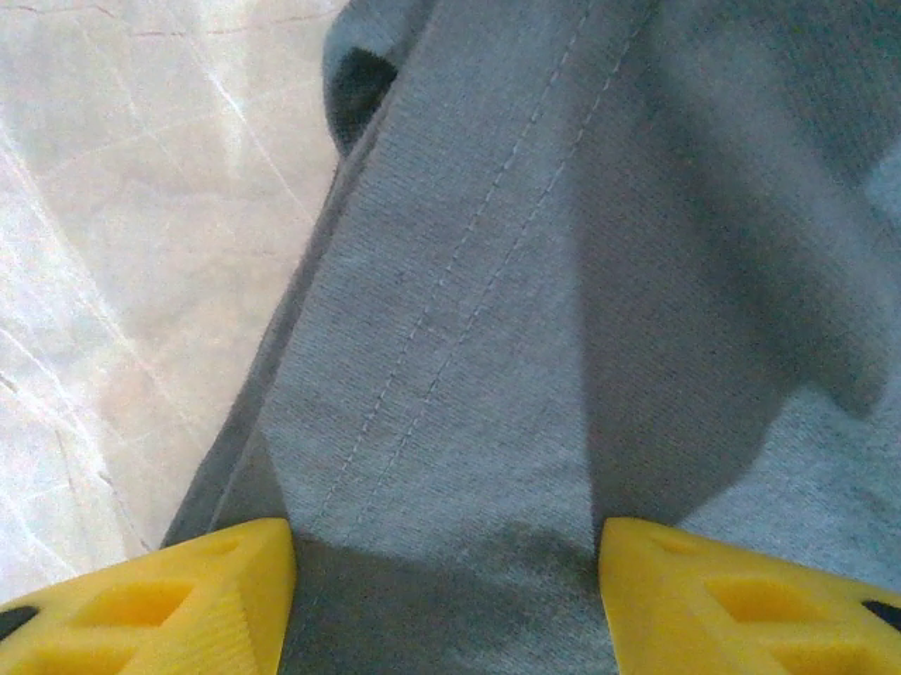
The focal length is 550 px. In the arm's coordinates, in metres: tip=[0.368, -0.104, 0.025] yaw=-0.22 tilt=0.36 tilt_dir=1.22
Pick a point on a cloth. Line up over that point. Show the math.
Cloth: pixel (593, 291)
Going straight down, the gripper lands at: (447, 548)
Gap right in the picture ≈ 0.022 m
Gap up in the picture ≈ 0.043 m
Picture right, in the arm's axes = (cos(yaw), sin(yaw)) = (cos(-0.22), sin(-0.22)) = (0.976, -0.218)
Picture up, in the arm's axes = (-sin(yaw), cos(yaw)) = (0.218, 0.976)
Move = gap right × picture right + gap up × picture up = 0.022 × (0.976, -0.218) + 0.043 × (0.218, 0.976) = (0.031, 0.037) m
New position = tip + move = (0.368, -0.104) + (0.031, 0.037) = (0.399, -0.067) m
Distance to move = √(0.031² + 0.037²) = 0.048 m
Lined up before moving (within 0.02 m)? 0.048 ≥ 0.02, so no
